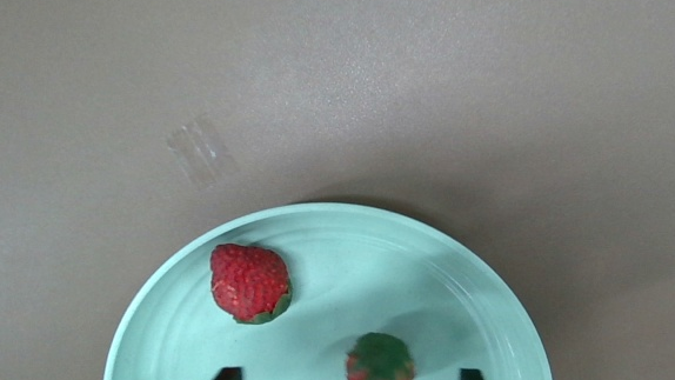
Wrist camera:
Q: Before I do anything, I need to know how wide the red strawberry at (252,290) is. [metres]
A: About 0.031 m
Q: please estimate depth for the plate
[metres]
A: About 0.207 m
